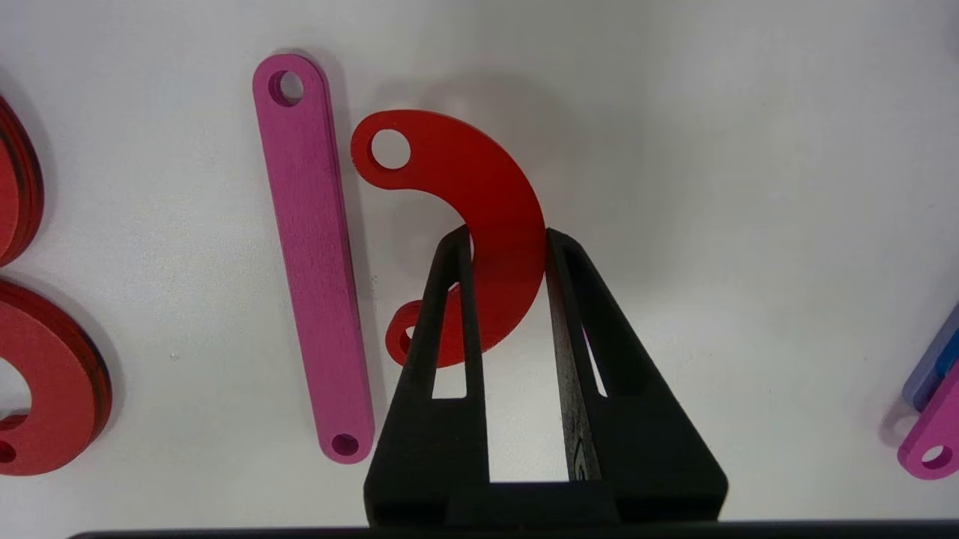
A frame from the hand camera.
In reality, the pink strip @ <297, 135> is 0.8 in wide.
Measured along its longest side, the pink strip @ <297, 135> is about 5.0 in.
